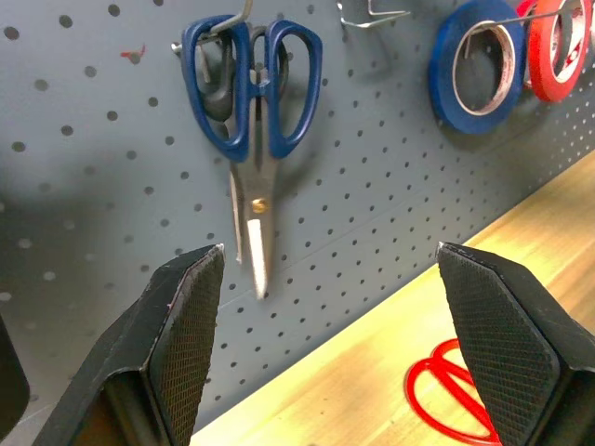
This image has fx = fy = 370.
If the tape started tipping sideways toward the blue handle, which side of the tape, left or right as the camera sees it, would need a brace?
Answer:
Left
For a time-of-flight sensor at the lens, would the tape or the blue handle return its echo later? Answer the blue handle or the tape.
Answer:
The tape
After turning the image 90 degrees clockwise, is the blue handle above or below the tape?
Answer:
Above
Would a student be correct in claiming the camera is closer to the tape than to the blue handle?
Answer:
No
